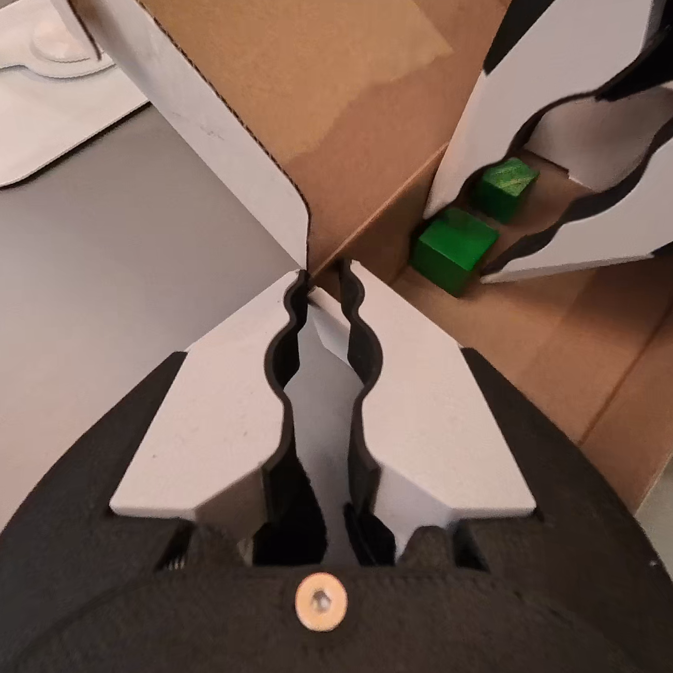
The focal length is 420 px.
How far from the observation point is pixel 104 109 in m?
0.24

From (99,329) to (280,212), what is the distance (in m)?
0.12

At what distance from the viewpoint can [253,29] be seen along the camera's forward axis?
0.436 ft

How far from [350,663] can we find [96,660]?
0.03 metres

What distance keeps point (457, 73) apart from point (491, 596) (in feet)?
0.58

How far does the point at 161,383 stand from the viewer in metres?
0.09

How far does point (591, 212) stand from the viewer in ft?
0.43

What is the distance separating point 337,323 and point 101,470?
83 millimetres

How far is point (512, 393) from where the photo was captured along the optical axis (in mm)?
85

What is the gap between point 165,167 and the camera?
227 mm

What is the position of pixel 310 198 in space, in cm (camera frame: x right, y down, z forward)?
(-0.9, -4.9, 14.3)

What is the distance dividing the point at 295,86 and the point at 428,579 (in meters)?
0.15

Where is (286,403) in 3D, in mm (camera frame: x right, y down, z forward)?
(-10, 12, 82)

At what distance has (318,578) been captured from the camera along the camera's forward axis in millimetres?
54

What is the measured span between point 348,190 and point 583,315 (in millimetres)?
117

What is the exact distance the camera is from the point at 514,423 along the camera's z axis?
79 millimetres

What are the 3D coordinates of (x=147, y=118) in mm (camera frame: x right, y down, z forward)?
(-115, -134, 242)

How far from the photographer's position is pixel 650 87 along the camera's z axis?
0.12 m
